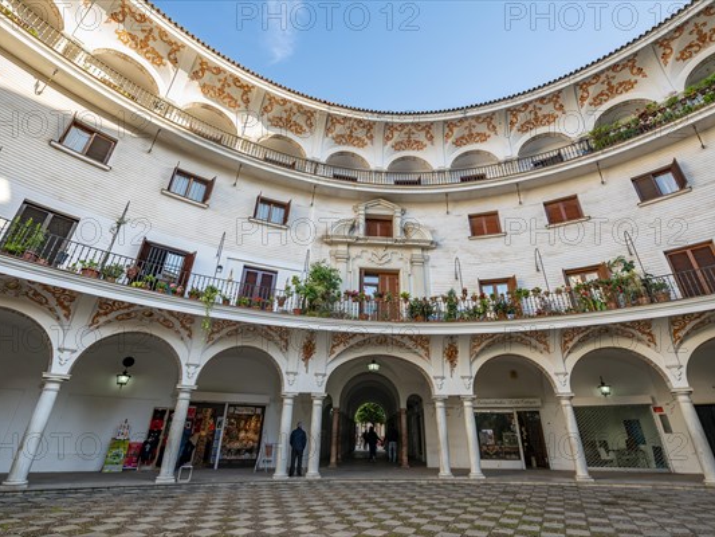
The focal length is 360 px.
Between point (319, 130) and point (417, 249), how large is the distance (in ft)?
23.2

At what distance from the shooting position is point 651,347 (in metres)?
9.76

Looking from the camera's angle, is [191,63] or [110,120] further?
[191,63]

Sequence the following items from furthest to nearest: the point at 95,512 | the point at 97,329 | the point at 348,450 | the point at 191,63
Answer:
the point at 348,450 → the point at 191,63 → the point at 97,329 → the point at 95,512

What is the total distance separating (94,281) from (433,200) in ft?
38.8

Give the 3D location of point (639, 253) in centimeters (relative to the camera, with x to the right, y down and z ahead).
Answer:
(903, -50, 1137)

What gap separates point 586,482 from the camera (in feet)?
30.6

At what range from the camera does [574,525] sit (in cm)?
529

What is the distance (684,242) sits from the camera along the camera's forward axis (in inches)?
423

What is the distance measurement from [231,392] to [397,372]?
5913mm

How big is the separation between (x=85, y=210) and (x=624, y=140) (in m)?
17.4

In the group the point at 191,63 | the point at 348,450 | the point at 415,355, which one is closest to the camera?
the point at 415,355

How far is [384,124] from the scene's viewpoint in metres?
16.6

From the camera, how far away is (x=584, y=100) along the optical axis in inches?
577

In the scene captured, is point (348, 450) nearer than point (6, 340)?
No

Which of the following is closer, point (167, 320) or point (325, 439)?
point (167, 320)

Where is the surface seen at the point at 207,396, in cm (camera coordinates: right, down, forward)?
(-491, 419, 1207)

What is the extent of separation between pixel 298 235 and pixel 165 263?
4.58m

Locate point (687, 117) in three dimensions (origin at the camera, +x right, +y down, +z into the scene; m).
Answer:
(10.49, -4.80, 11.24)

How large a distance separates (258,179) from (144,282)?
6.02m

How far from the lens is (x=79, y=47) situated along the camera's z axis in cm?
1081

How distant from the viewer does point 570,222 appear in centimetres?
1281

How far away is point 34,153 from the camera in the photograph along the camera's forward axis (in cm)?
988
